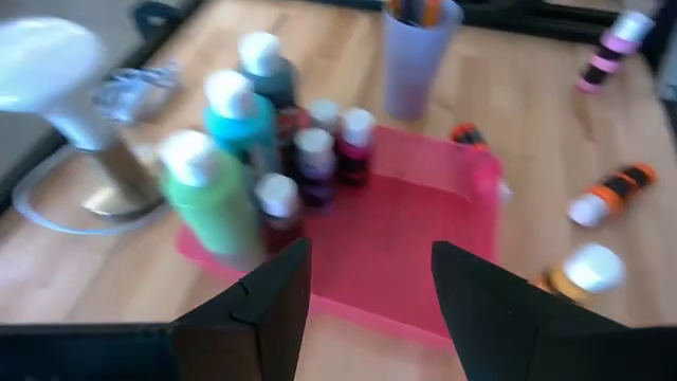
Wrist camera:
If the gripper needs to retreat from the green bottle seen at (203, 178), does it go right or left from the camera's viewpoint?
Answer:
right
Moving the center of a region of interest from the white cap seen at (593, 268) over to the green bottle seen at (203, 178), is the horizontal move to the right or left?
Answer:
left
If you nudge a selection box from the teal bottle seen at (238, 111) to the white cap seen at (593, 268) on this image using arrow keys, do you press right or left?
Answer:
right
